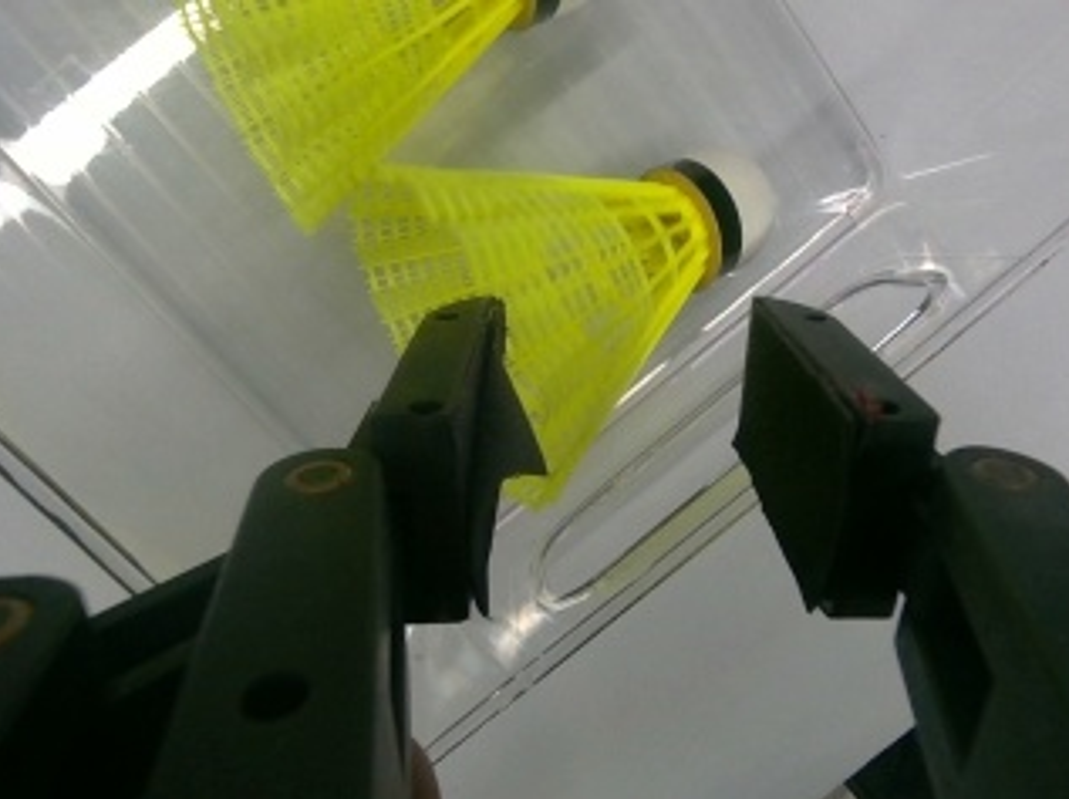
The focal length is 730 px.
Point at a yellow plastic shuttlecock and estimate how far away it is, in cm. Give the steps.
Location: (595, 251)
Opposite edges: (431, 169), (652, 346)
Apparent size = √((652 − 431)² + (346 − 169)²) = 283 px
True size ≈ 5.2 cm
Depth = focal length × true size / apparent size = 730 × 5.2 / 283 = 13.4 cm
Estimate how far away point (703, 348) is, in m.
0.180
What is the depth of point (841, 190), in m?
0.178
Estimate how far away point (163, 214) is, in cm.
15.7
